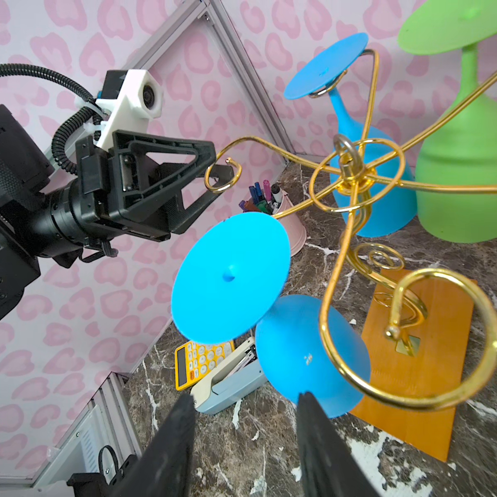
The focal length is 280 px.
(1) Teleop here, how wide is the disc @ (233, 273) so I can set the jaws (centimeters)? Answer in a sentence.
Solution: That'd be about 7.4cm.
